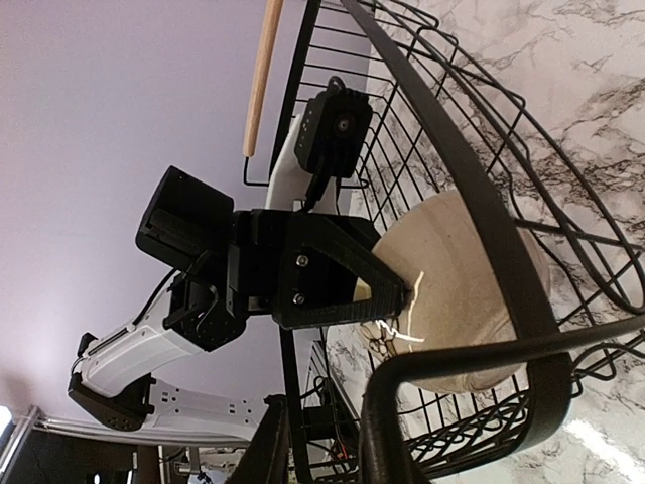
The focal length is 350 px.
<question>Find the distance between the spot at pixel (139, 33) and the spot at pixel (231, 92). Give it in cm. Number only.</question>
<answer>22</answer>
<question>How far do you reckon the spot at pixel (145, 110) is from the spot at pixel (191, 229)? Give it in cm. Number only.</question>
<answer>45</answer>
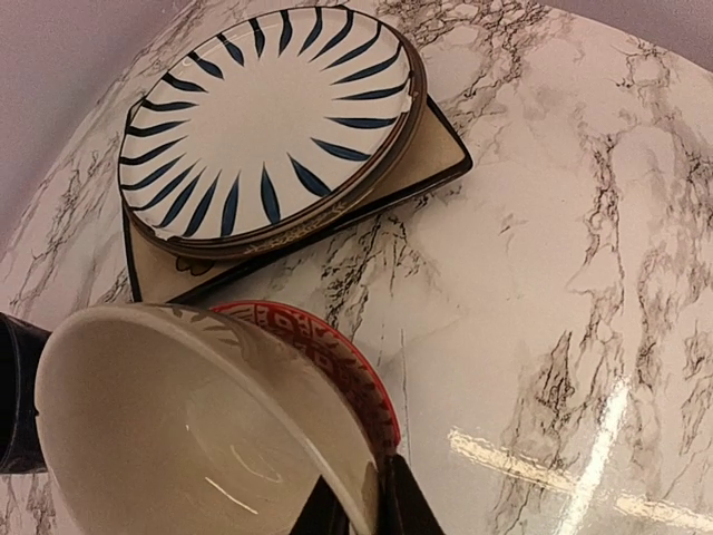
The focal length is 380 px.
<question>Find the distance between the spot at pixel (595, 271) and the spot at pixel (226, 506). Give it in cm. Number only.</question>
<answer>21</answer>
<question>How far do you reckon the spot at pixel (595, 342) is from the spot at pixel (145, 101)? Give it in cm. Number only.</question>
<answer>33</answer>
